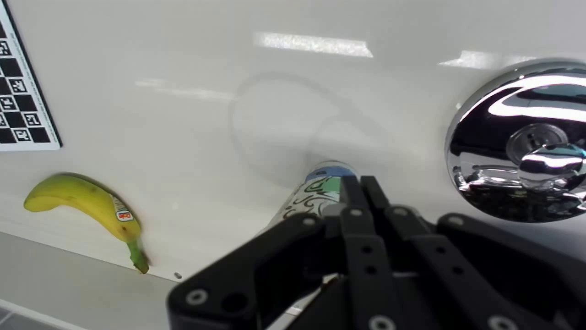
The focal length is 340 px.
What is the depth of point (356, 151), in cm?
31.1
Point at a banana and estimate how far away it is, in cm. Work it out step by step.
Location: (94, 203)
Edges: (38, 183), (141, 239)
Apparent size = √((141 - 38)² + (239 - 183)²) = 117 px
Real size ≈ 15.1 cm
Distance from the camera = focal length · real size / apparent size = 340 · 15.1 / 117 = 43.9 cm
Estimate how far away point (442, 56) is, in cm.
25.3
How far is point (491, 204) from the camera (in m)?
0.28
